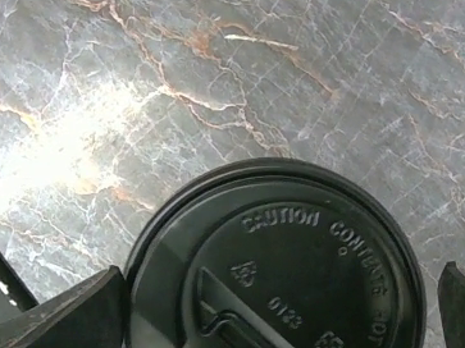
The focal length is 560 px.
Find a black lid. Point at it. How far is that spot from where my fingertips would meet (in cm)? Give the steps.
Where the fingertips would meet: pixel (282, 280), depth ~ 15.0 cm
Black lid: pixel (273, 337), depth ~ 15.0 cm
Ahead = object depth - fingertip depth = 15.0 - 15.0 = 0.0 cm
Right of the fingertips ~ -0.2 cm
Down from the fingertips ~ 1.5 cm
Total distance = sqrt(ahead**2 + right**2 + down**2) = sqrt(0.0**2 + (-0.2)**2 + 1.5**2) = 1.5 cm
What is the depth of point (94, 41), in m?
0.26
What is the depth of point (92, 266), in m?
0.27
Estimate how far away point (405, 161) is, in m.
0.27
